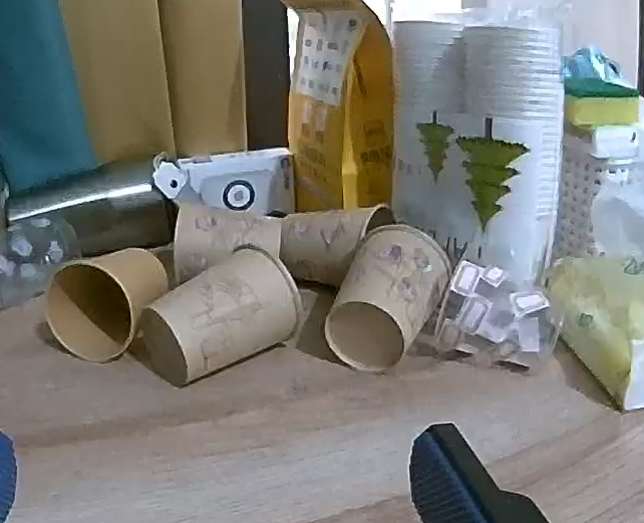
What distance is point 178,471 from the camera at? 30.1cm
Need to know the nearer one: the steel flask at 87,215 or point 159,378. Point 159,378
What's the depth to the yellow pouch at 338,109? 50.9cm
How far does the camera sit from point 132,62? 55.6cm
